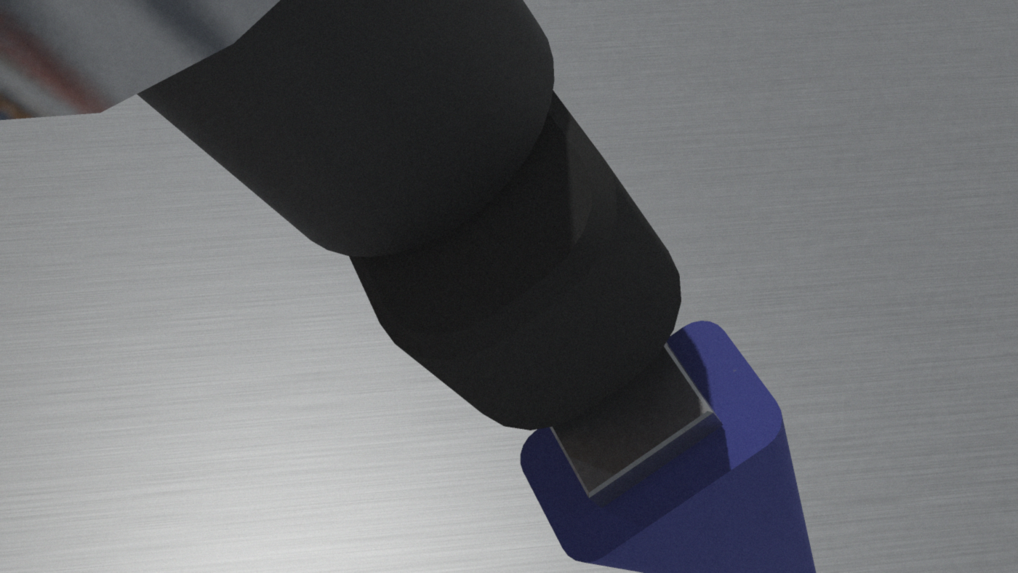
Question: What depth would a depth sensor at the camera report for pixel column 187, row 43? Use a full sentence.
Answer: Looking through the camera, pixel column 187, row 43 is about 10.7 centimetres away.

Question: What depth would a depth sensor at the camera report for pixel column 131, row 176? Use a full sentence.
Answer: Looking through the camera, pixel column 131, row 176 is about 93.6 centimetres away.

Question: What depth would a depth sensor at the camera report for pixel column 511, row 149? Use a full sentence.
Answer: Looking through the camera, pixel column 511, row 149 is about 15.4 centimetres away.

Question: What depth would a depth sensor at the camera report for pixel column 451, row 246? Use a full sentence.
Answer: Looking through the camera, pixel column 451, row 246 is about 16.0 centimetres away.

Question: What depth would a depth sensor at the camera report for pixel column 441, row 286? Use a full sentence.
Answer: Looking through the camera, pixel column 441, row 286 is about 15.7 centimetres away.

